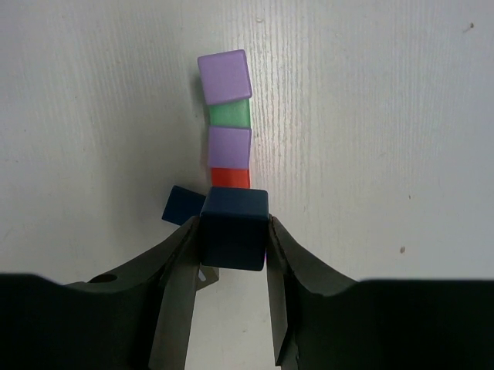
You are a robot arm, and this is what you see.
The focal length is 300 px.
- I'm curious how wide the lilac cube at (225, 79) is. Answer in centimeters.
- 3.0 centimeters.
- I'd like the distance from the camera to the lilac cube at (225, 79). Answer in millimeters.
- 188 millimeters.
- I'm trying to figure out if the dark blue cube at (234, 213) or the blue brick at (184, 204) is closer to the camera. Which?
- The dark blue cube.
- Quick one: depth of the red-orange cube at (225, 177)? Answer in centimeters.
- 23.6 centimeters.
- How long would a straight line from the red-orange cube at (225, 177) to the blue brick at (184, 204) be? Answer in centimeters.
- 4.7 centimeters.
